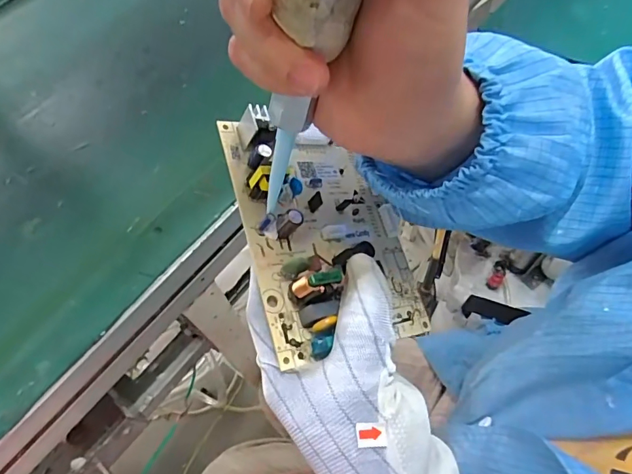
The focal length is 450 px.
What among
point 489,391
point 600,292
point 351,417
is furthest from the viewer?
point 489,391

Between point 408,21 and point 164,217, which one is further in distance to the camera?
point 164,217

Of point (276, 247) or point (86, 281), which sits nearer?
point (276, 247)

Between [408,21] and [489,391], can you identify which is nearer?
[408,21]

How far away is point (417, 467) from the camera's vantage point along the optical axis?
19.4 centimetres

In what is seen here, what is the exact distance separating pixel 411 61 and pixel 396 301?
0.484 feet

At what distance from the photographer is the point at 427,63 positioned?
14.9 centimetres

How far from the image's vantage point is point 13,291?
0.362 meters

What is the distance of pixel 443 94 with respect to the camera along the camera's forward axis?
162 millimetres

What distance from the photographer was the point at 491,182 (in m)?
0.195

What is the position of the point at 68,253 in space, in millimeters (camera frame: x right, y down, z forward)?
(-205, 14, 373)

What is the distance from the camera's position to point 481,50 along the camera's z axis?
20.0 cm

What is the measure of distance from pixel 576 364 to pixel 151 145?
1.258ft

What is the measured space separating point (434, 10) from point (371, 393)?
14.7 cm

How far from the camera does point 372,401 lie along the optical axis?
0.190 metres

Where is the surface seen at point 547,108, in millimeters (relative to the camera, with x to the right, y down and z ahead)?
(98, -54, 190)

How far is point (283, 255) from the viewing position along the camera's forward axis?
237mm

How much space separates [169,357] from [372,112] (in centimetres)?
38.5

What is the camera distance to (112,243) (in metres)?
0.373

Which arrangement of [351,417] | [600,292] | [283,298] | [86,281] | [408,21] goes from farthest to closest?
[86,281] > [600,292] > [283,298] > [351,417] > [408,21]

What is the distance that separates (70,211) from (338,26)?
334 mm

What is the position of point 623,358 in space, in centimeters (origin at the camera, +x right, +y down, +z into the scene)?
(15.0, 5.9, 21.9)

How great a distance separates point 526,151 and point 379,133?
0.063 metres
